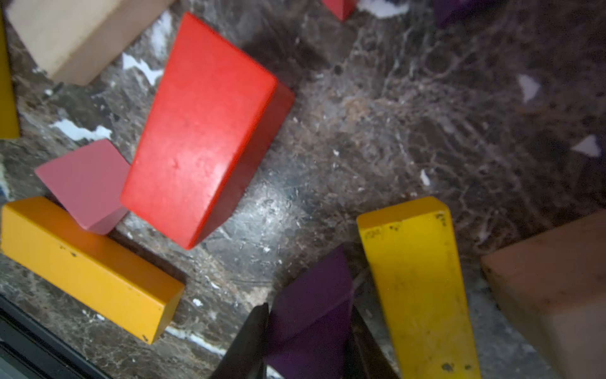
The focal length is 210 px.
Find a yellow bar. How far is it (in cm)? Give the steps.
Pixel: (407, 233)
Edge pixels: (382, 305), (463, 285)
Span in pixels = sqrt((463 - 382)**2 + (305 - 285)**2) = 83 px
Actual span ~ 2.9 cm
Distance from the camera = focal length * actual span / span in pixels = 210 * 2.9 / 83 = 7.3 cm
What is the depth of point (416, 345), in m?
0.083
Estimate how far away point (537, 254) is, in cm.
7.2
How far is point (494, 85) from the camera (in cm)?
7.2
